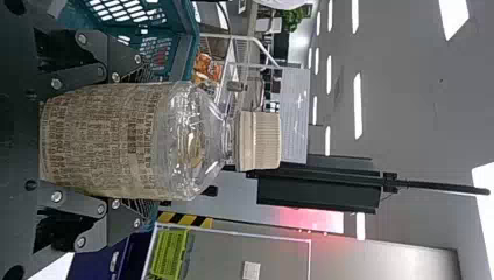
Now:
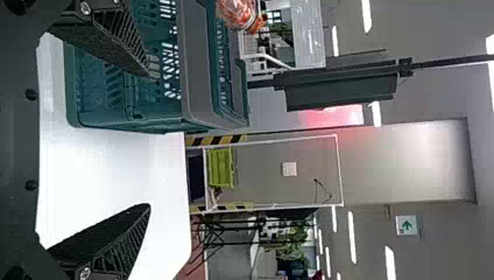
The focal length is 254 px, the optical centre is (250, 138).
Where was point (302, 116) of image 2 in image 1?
[276, 210]
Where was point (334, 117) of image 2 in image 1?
[312, 219]
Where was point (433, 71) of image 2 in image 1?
[420, 191]
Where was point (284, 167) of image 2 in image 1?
[246, 268]
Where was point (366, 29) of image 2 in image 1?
[356, 136]
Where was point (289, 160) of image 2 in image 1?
[253, 260]
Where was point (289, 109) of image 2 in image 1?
[259, 201]
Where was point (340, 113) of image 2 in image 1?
[318, 217]
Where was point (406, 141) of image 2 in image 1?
[389, 265]
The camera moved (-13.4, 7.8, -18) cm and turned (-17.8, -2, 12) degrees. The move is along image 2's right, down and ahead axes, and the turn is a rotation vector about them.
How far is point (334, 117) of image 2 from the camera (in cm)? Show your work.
Same point in image 1: (312, 219)
Lens distortion: small
With the camera's turn undone = (312, 219) rotated by (17.8, 2, -12) degrees = (326, 124)
Parallax in x = 326 - 334 = -8 px, too small to triangulate
Depth by eye: about 234.8 cm
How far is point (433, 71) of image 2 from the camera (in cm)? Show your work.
Same point in image 1: (420, 191)
Lens distortion: small
With the camera's turn undone = (420, 191) rotated by (17.8, 2, -12) degrees = (433, 74)
Parallax in y = 74 - 71 = 3 px, too small to triangulate
Depth by eye: about 257.3 cm
